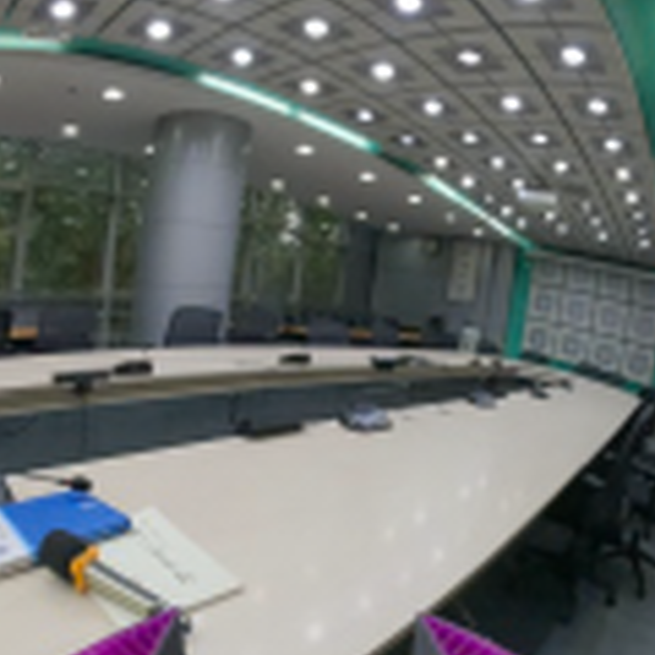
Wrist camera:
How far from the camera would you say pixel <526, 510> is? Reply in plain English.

Estimated at 111cm.

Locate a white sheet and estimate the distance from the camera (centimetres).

<161, 559>, 67cm

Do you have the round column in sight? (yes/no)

Yes

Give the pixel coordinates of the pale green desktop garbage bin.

I can't tell, because I don't see any pale green desktop garbage bin.

